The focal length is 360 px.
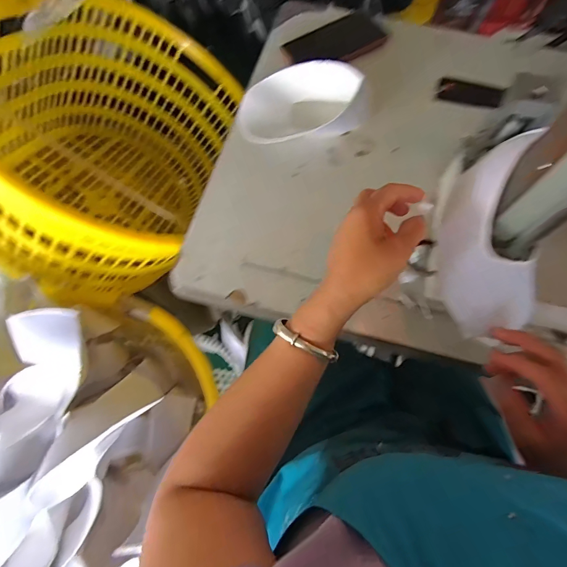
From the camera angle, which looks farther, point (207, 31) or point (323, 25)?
point (207, 31)

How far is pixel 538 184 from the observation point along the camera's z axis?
27.3 centimetres

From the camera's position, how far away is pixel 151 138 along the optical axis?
3.086 ft

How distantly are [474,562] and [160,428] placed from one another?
458mm

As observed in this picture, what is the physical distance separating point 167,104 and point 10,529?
877 mm

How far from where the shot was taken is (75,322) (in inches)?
16.80

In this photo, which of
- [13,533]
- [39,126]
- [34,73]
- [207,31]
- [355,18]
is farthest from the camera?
[207,31]

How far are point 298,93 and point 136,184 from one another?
541 mm

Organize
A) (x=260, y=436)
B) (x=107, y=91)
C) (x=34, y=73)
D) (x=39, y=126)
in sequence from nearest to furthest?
(x=260, y=436)
(x=34, y=73)
(x=39, y=126)
(x=107, y=91)

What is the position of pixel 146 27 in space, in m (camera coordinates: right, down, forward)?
(-0.292, -0.545, 0.757)

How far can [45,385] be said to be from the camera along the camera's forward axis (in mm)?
433

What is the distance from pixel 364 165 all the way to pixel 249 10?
1379 mm

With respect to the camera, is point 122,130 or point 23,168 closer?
point 23,168

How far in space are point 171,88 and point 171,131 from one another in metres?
0.10

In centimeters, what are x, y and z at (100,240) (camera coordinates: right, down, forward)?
(-24.8, -5.8, 48.3)

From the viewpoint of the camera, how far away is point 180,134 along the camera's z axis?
933 mm

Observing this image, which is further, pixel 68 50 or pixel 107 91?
pixel 107 91

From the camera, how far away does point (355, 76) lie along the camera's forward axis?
464 mm

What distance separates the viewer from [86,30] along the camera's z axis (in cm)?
70.6

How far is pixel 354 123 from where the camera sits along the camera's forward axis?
0.50 metres

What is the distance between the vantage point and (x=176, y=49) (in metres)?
0.81

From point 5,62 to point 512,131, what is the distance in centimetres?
75.8

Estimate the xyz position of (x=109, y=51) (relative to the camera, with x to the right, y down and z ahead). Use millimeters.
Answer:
(-379, -503, 772)
